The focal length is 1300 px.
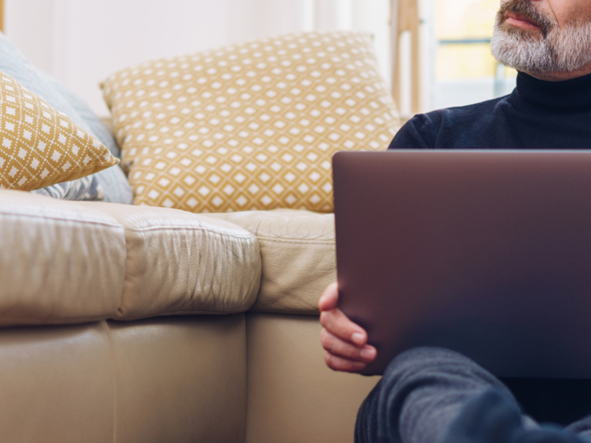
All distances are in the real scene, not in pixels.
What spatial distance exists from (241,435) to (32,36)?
1841 millimetres

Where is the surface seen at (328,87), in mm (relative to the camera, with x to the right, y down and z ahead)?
(58, -237, 2323)

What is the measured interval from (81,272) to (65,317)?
5 centimetres

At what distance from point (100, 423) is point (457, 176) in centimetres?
47

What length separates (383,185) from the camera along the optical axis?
113 cm

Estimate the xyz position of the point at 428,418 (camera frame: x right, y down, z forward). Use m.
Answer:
(0.10, 0.15, 1.00)

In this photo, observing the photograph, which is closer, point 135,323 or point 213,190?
point 135,323

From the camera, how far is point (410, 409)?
1039 mm

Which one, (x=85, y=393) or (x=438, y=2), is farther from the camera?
(x=438, y=2)

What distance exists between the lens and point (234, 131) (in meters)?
2.22

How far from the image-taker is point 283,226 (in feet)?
5.91

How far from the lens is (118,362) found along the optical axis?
1390mm

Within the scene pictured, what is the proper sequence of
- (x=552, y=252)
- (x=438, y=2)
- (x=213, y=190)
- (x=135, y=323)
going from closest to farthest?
(x=552, y=252) → (x=135, y=323) → (x=213, y=190) → (x=438, y=2)

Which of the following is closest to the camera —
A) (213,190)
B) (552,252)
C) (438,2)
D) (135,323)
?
(552,252)

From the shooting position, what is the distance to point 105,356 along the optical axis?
1.36 meters

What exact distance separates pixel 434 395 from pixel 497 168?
0.21 meters

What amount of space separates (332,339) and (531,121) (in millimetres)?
480

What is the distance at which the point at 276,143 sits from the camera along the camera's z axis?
2212 mm

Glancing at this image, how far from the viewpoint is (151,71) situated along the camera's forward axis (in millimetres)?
2367

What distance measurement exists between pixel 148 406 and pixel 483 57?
7.29 feet

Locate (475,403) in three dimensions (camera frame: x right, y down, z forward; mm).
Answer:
(124, 126, 912)

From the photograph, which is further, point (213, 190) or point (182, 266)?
point (213, 190)

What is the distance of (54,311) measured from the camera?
1.23 meters
